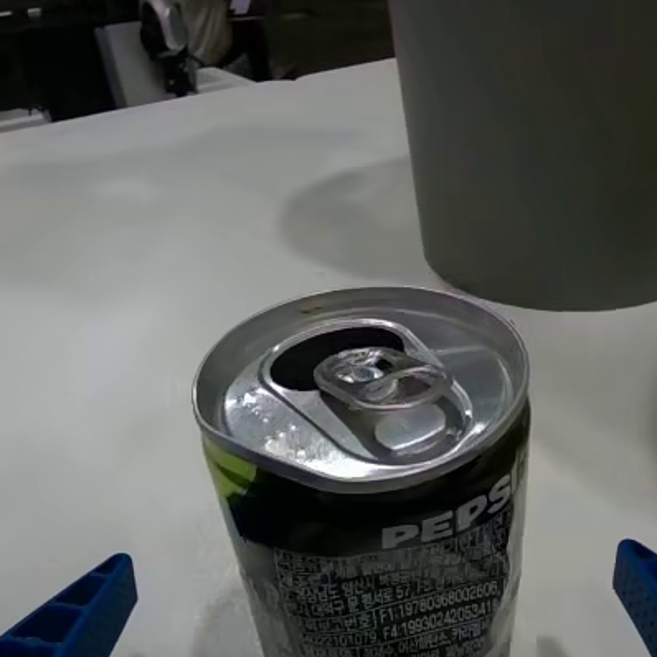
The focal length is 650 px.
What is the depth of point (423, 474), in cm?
8.4
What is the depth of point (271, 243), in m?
0.41
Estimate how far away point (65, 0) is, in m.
2.19
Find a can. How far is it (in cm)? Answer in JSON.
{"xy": [370, 494], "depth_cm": 8.4}
